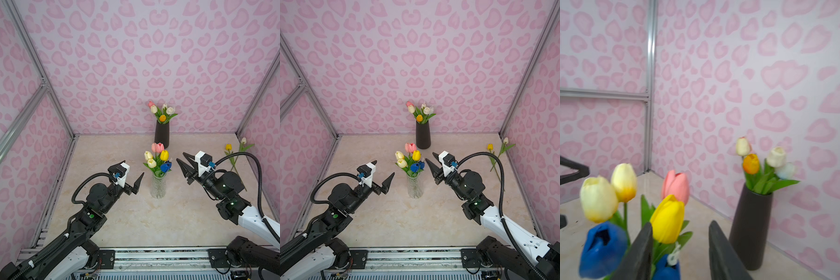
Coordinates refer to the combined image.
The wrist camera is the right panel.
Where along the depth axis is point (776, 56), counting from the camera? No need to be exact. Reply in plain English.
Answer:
I'd say 506 millimetres.
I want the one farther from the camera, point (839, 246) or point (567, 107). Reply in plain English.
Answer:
I think point (567, 107).
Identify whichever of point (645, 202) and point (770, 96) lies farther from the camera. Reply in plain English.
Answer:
Point (770, 96) is further.
